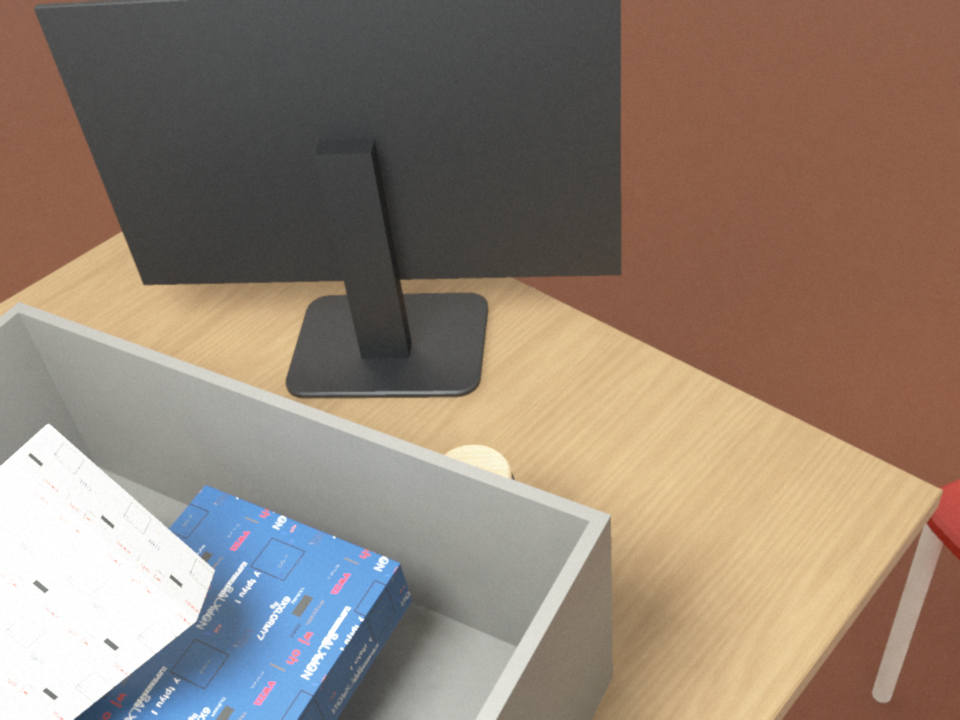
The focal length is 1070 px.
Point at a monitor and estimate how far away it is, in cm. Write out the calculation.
Position in the image: (356, 160)
Endpoints: (109, 199), (620, 199)
Size in the image = 620 - 109 = 511 px
Real size: about 52.8 cm
Distance from the camera = focal length * real size / size in the image = 1070 * 52.8 / 511 = 110.6 cm
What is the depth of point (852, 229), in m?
2.493
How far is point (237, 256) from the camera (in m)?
1.158
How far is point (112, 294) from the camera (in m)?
1.358
